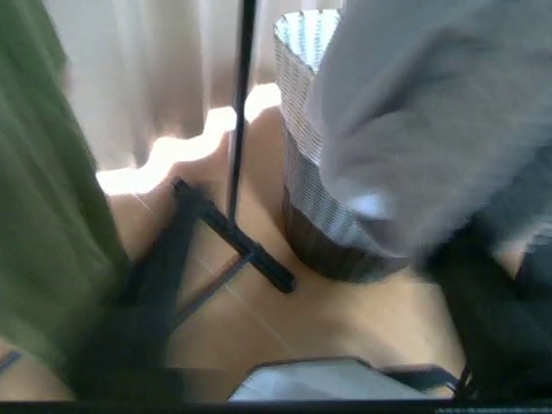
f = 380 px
Looking through the camera, the spot at pixel (303, 316) is about 81.9 centimeters away.
Between the spot at pixel (199, 280) and the spot at pixel (76, 90), the more distant from the lens is the spot at pixel (199, 280).
Taking depth into account, the spot at pixel (153, 130) and the spot at pixel (197, 78) are 14.6 centimeters apart.
